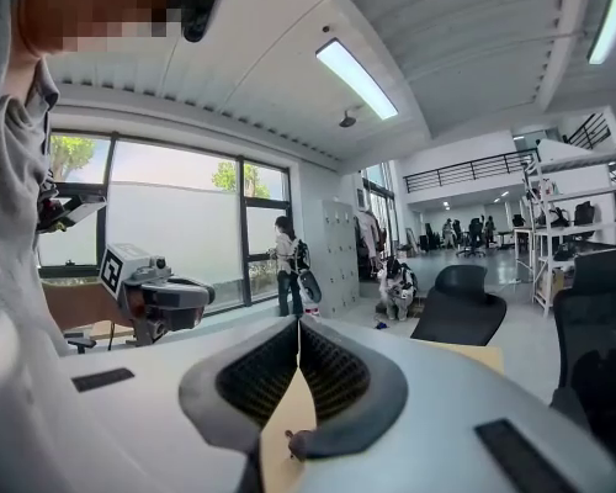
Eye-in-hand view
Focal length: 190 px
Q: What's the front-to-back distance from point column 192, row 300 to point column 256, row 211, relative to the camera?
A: 2.39 metres
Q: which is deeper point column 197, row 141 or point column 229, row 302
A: Point column 229, row 302
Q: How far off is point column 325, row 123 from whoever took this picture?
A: 2.22 metres
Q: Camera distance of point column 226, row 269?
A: 2.30 metres
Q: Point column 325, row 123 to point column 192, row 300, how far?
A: 2.68 metres
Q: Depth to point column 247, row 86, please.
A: 1.41 metres
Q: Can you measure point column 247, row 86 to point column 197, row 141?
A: 0.89 metres
